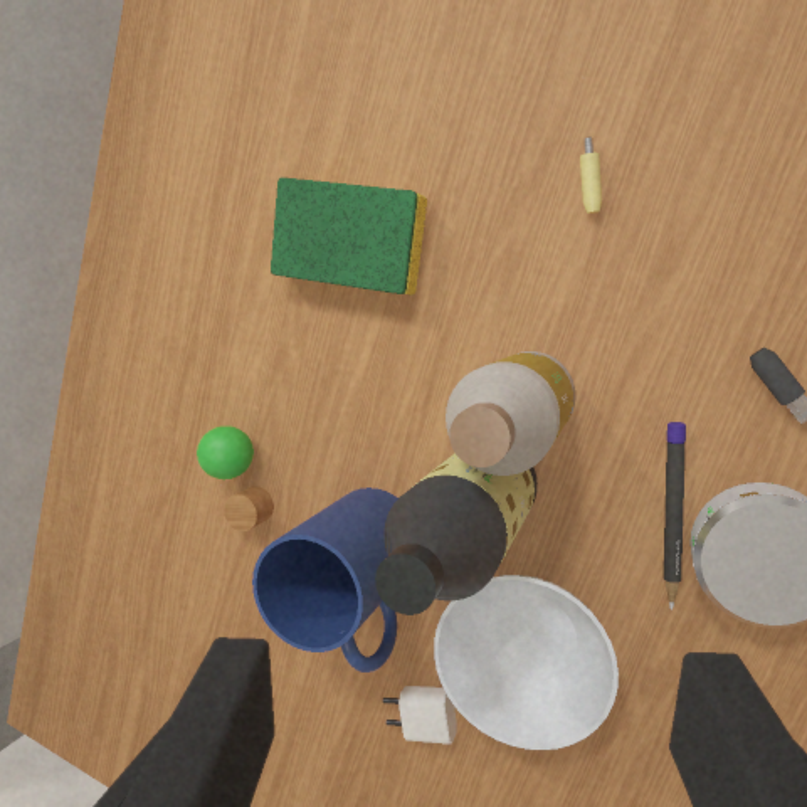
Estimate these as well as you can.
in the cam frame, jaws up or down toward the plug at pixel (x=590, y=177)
up
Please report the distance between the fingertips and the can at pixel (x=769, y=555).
13.1 inches
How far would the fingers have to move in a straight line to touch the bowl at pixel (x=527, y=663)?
15.5 inches
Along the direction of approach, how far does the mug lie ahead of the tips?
12.6 inches
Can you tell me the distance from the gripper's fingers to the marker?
13.3 inches
